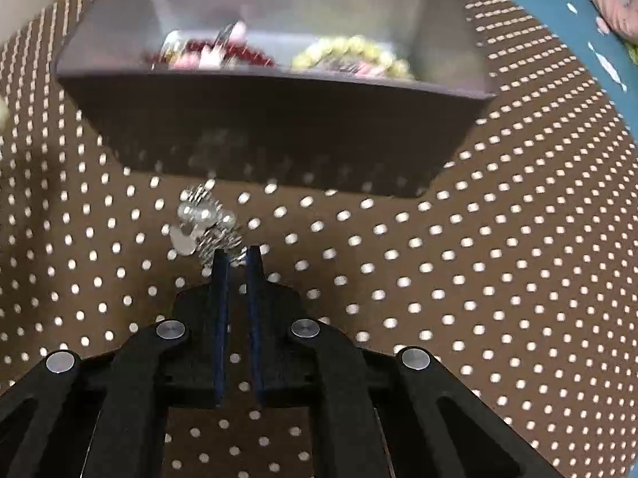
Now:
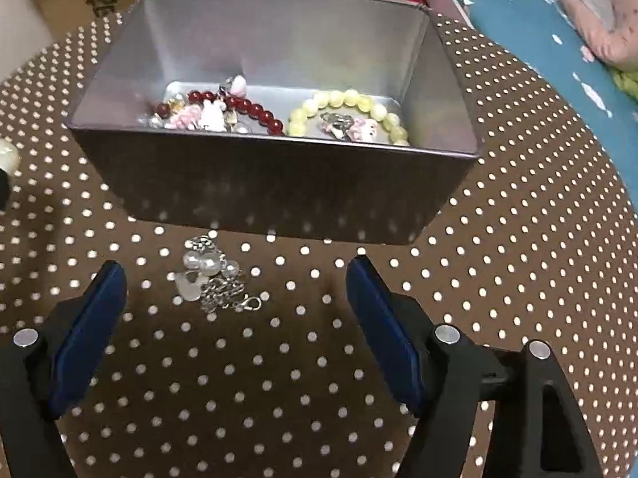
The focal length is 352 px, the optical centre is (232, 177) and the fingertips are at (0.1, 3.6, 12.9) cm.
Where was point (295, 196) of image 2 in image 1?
[295, 143]
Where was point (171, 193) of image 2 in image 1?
[165, 142]
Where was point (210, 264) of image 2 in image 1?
[206, 215]
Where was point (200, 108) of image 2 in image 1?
[198, 57]
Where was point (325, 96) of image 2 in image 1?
[329, 43]
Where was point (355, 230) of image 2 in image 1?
[360, 181]
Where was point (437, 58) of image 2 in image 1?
[445, 3]
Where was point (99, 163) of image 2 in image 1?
[90, 112]
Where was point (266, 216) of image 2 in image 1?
[265, 165]
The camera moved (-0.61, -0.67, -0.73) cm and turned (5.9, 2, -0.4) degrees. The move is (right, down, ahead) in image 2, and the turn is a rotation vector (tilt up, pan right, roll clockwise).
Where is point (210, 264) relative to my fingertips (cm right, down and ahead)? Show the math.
Same point in image 1: (206, 215)
Lens distortion: small
Without the rotation = (206, 215) rotated by (-5.9, -2, 0.4) degrees = (193, 252)
Parallax in x = 193 - 210 = -17 px
Pixels from centre = 193 - 232 = -39 px
Depth = (focal length · move right - pixels from centre · move ahead) / parallax = (352 · (-0.61) - (-39) · (-0.73)) / (-17) = (-214.72 - 28.47) / (-17) = -243.19 / (-17) = 14.3 cm
Right of the camera = (x - centre x) · depth / focal length = (210 - 232) · 14.3 / 352 = -0.9 cm
Down from the camera = (y - centre y) · depth / focal length = (264 - 177) · 14.3 / 352 = 3.5 cm
Offset = (right, down, depth) - fingertips = (-0.9, 3.5, 14.3) - (0.1, 3.6, 12.9) = (-1.0, -0.1, 1.4) cm
Would the fingertips close on that exact spot? maybe
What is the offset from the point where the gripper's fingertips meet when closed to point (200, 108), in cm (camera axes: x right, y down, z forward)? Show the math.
Same point in image 1: (198, 57)
Lens distortion: small
Without the rotation = (198, 57) rotated by (-5.9, -2, 0.4) degrees = (187, 96)
Parallax in x = 187 - 200 = -13 px
Pixels from centre = 187 - 232 = -45 px
Depth = (focal length · move right - pixels from centre · move ahead) / parallax = (352 · (-0.61) - (-45) · (-0.73)) / (-13) = (-214.72 - 32.85) / (-13) = -247.57 / (-13) = 19.0 cm
Right of the camera = (x - centre x) · depth / focal length = (200 - 232) · 19.0 / 352 = -1.7 cm
Down from the camera = (y - centre y) · depth / focal length = (108 - 177) · 19.0 / 352 = -3.7 cm
Offset = (right, down, depth) - fingertips = (-1.7, -3.7, 19.0) - (0.1, 3.6, 12.9) = (-1.8, -7.3, 6.1) cm
Would the fingertips close on that exact spot? no
